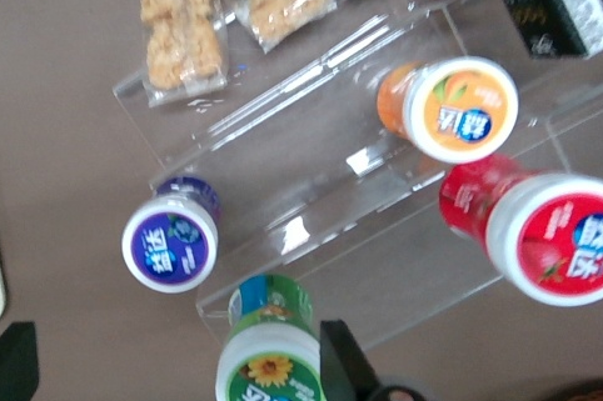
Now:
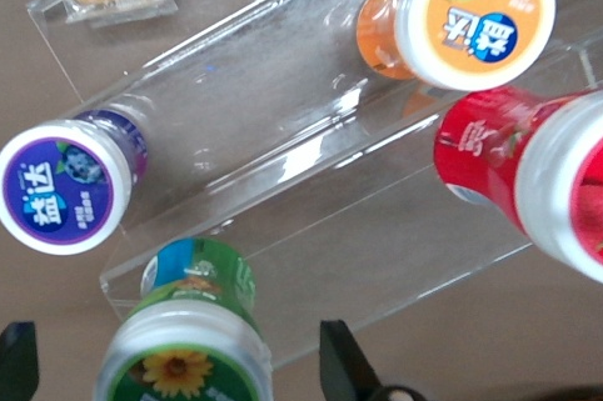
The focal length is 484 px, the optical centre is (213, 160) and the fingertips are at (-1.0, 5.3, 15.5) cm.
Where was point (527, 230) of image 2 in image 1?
[496, 268]
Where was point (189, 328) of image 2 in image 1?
[274, 342]
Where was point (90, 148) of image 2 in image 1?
[191, 217]
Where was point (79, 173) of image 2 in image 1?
[184, 235]
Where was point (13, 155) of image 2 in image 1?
[137, 225]
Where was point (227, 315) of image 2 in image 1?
[296, 331]
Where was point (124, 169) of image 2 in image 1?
[213, 228]
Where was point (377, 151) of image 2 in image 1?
[397, 204]
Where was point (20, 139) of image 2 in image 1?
[142, 213]
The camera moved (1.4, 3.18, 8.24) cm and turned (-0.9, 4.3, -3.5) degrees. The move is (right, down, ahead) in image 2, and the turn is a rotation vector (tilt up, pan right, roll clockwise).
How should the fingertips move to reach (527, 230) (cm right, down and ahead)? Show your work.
Match in image 1: (496, 268)
Lens distortion: small
Without the rotation = (496, 268) rotated by (0.9, -4.3, 3.5) degrees = (442, 271)
Parallax in x = 442 - 527 = -85 px
Pixels from centre = 442 - 213 = 229 px
Depth = (focal length * move right - pixels from centre * move ahead) / parallax = (484 * 1.4 - 229 * 8.24) / (-85) = (677.6 - 1886.96) / (-85) = -1209.36 / (-85) = 14.2 cm
Right of the camera = (x - centre x) * depth / focal length = (527 - 213) * 14.2 / 484 = 9.2 cm
Down from the camera = (y - centre y) * depth / focal length = (230 - 160) * 14.2 / 484 = 2.1 cm
From the fingertips = (right, down, depth) - fingertips = (9.2, 2.1, 14.2) - (-1.0, 5.3, 15.5) = (10.2, -3.2, -1.3) cm
Between the fingers? no
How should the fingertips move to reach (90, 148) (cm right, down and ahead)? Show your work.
Match in image 1: (191, 217)
Lens distortion: small
Without the rotation = (191, 217) rotated by (0.9, -4.3, 3.5) degrees = (151, 207)
Parallax in x = 151 - 90 = 61 px
Pixels from centre = 151 - 213 = -62 px
Depth = (focal length * move right - pixels from centre * move ahead) / parallax = (484 * 1.4 - (-62) * 8.24) / 61 = (677.6 - (-510.88)) / 61 = 1188.48 / 61 = 19.5 cm
Right of the camera = (x - centre x) * depth / focal length = (90 - 213) * 19.5 / 484 = -5.0 cm
Down from the camera = (y - centre y) * depth / focal length = (148 - 160) * 19.5 / 484 = -0.5 cm
From the fingertips = (right, down, depth) - fingertips = (-5.0, -0.5, 19.5) - (-1.0, 5.3, 15.5) = (-4.0, -5.8, 4.0) cm
Between the fingers? no
